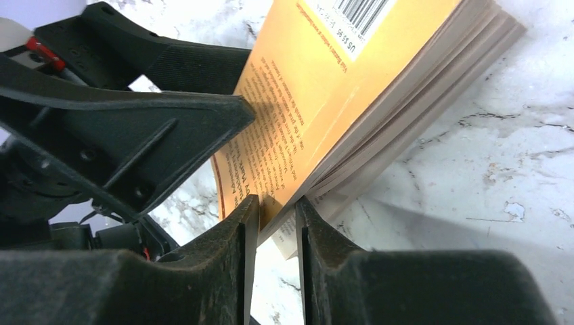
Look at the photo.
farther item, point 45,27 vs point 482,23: point 45,27
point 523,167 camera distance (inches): 4.2
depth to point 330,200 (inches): 6.1
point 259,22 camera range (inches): 7.9
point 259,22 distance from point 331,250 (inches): 6.9
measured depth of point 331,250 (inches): 3.1
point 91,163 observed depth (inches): 5.5
